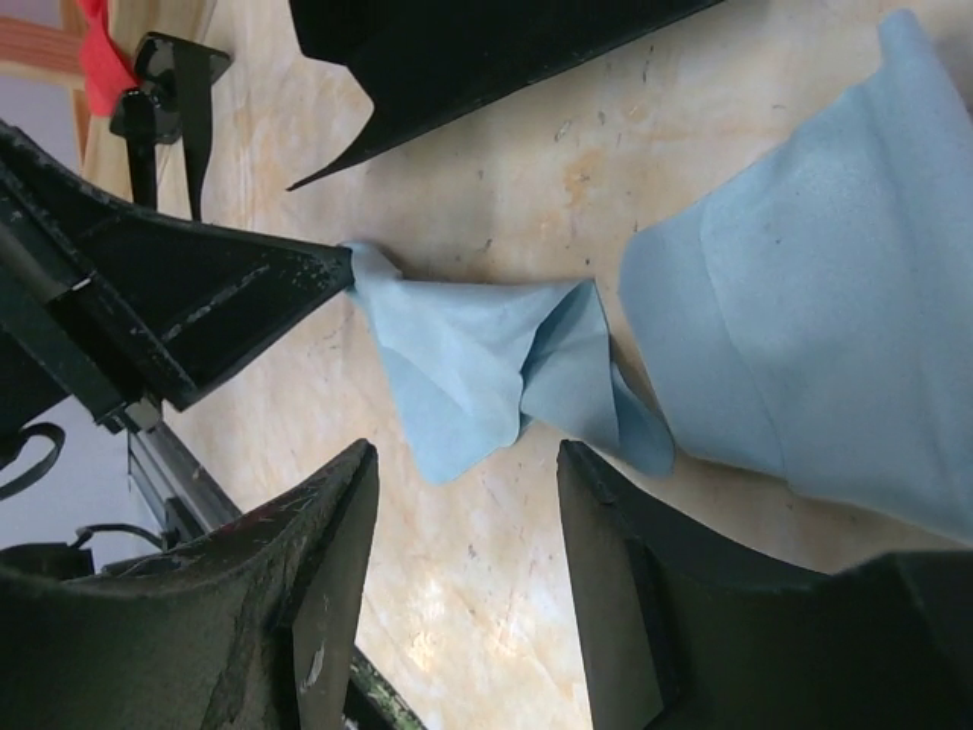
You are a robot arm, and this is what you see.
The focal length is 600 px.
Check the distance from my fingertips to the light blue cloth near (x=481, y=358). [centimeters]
3.5 centimetres
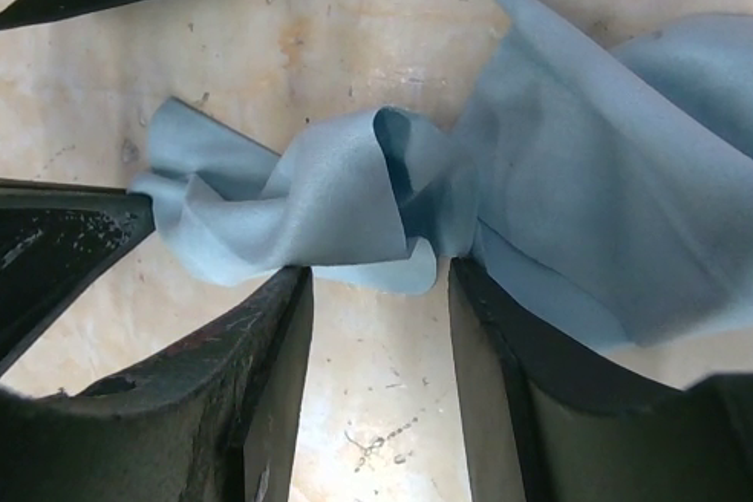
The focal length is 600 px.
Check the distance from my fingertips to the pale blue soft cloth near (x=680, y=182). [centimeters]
7.5 centimetres
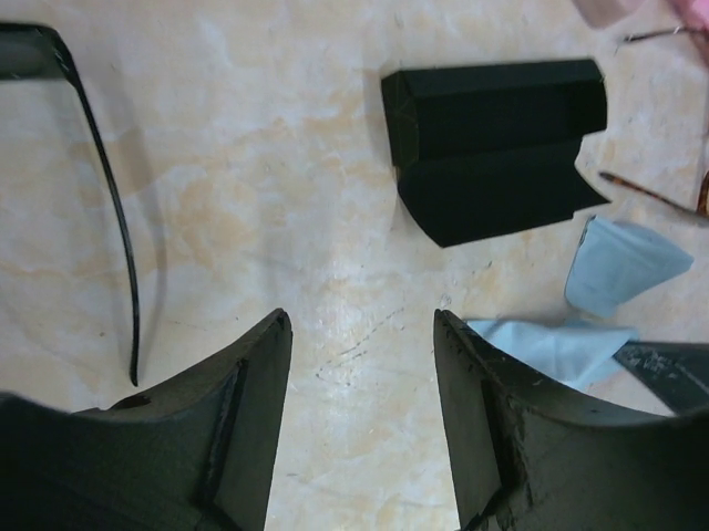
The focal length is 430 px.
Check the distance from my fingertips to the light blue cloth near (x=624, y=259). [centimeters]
28.9 centimetres
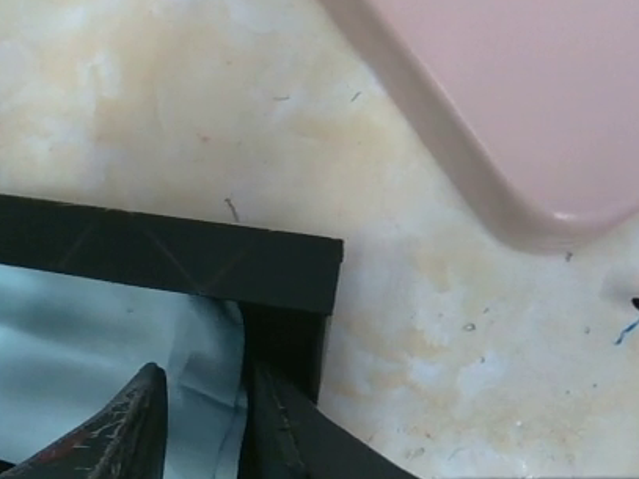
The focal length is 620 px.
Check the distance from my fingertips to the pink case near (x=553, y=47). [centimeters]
10.2 centimetres
